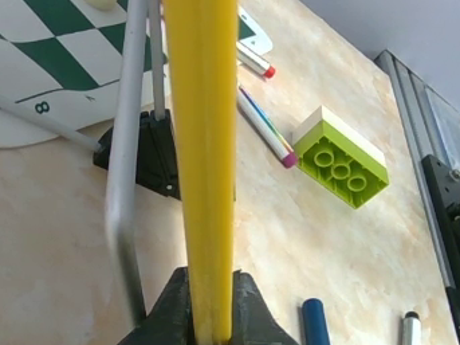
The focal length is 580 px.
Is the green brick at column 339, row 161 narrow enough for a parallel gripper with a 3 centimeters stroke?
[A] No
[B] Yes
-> A
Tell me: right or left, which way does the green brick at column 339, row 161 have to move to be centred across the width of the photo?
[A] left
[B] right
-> A
